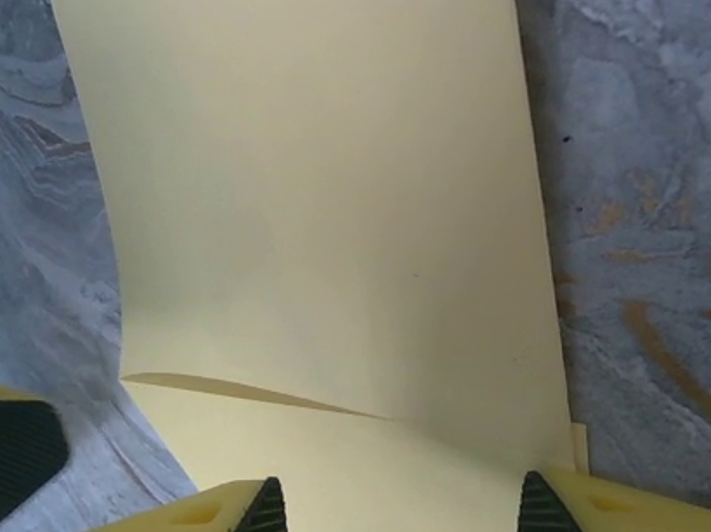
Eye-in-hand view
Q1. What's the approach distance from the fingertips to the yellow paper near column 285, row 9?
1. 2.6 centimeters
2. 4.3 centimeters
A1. 2.

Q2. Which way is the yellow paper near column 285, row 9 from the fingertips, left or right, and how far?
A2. left: 1.9 centimeters

